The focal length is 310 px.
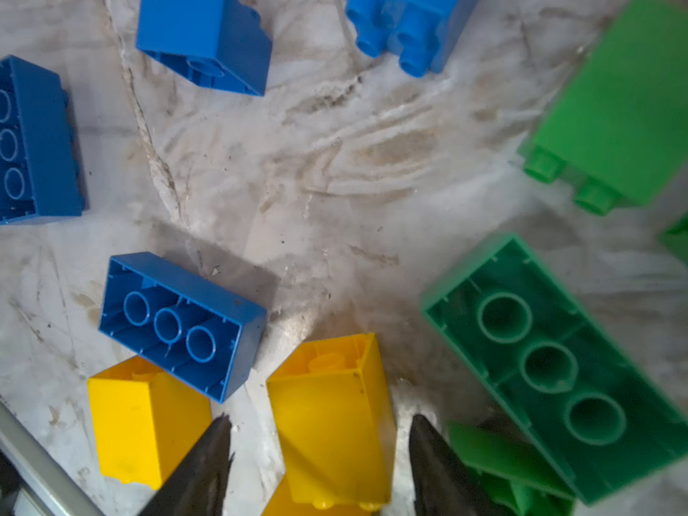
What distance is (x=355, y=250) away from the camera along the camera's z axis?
118 mm

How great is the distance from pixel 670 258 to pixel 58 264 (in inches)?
10.02

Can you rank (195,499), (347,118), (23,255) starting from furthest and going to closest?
(23,255) > (347,118) > (195,499)

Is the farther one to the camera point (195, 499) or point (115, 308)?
point (115, 308)

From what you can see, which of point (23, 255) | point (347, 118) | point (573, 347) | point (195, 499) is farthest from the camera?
point (23, 255)

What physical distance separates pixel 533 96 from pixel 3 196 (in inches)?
8.73

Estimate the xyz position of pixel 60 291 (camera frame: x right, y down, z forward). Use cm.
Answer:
(-15.4, 1.7, 15.6)

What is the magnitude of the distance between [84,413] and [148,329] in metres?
0.087

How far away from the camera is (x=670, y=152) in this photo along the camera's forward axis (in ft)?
0.273

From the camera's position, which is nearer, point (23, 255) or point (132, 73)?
point (132, 73)

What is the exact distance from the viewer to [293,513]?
11.6 centimetres

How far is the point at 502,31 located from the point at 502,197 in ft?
0.157

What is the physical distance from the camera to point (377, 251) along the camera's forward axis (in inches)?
4.57

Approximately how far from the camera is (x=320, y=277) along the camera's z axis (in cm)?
12.2

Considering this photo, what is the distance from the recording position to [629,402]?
0.091 metres

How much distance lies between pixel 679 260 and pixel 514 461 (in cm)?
7.3

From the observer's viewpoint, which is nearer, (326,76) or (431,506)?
(431,506)

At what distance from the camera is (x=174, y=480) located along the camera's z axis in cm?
6.6

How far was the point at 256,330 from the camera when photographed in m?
0.119

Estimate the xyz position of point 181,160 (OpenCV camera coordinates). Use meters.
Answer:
(-0.072, -0.040, 0.131)

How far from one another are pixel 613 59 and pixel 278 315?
0.126m

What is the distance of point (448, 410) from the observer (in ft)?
0.383

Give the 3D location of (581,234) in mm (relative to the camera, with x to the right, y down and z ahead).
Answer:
(73, -7, 102)
